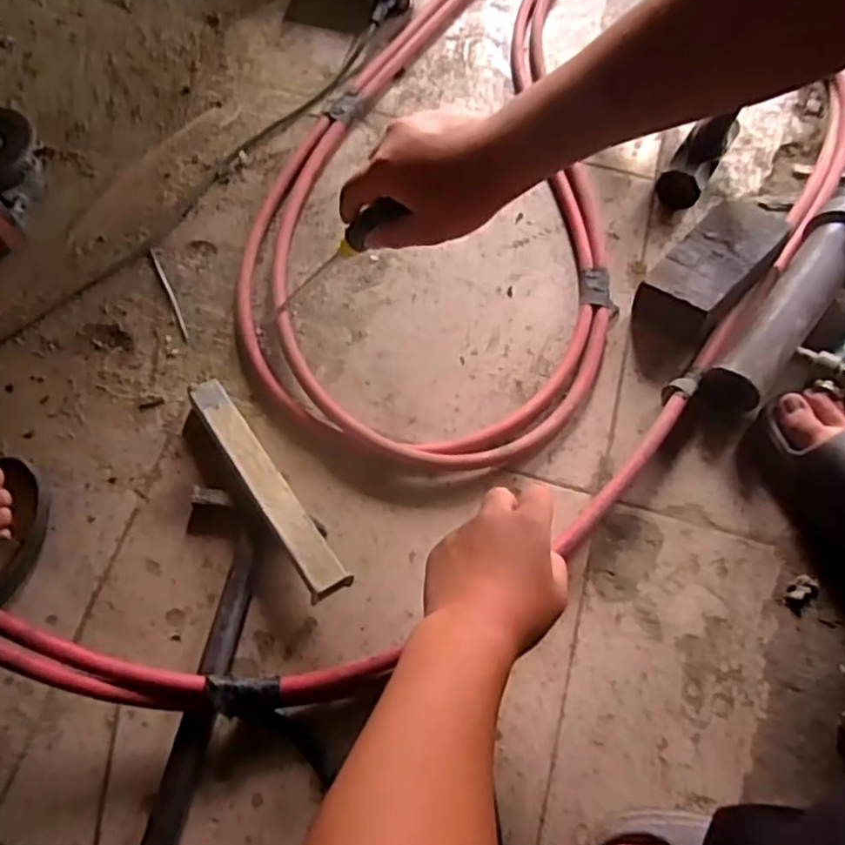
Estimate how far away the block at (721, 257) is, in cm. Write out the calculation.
Edges: (656, 321), (771, 209)
Actual size ≈ 16.0 cm
Size in the image = √((771 − 656)² + (321 − 209)²) = 161 px
Focal length ≈ 660 px
Depth = focal length × actual size / size in the image = 660 × 16.0 / 161 = 65.6 cm
